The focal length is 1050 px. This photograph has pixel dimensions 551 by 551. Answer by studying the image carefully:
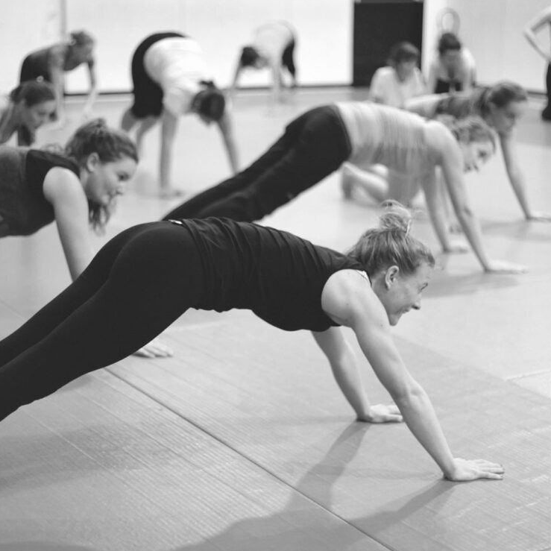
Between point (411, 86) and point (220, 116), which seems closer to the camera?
point (220, 116)

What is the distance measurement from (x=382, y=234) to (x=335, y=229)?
3.11m

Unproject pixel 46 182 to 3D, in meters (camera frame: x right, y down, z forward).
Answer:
(-0.72, -0.29, 3.27)

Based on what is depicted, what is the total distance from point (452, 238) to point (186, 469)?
3.06 meters

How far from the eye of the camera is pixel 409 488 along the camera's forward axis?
2.67 m

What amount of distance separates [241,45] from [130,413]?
9.12 meters

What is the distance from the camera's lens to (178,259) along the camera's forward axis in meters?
2.54

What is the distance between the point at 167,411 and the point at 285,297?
29.6 inches

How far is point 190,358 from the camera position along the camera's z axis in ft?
12.0

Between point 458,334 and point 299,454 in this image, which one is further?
point 458,334

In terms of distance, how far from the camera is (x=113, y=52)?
11179 millimetres

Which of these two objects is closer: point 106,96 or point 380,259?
point 380,259

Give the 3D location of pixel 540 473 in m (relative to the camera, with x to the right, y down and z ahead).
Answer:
(0.70, 0.52, 2.75)

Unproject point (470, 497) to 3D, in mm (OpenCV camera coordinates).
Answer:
(485, 554, 2613)

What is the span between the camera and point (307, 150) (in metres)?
4.55

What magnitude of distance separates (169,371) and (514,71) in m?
9.30

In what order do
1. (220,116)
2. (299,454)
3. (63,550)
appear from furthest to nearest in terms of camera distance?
(220,116)
(299,454)
(63,550)

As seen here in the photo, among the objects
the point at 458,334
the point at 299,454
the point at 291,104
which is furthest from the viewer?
the point at 291,104

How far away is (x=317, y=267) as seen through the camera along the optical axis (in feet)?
8.63

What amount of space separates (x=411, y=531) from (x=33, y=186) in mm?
1652

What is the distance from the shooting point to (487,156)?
4791 millimetres

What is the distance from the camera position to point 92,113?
10.0 meters

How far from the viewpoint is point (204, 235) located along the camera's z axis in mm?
2613
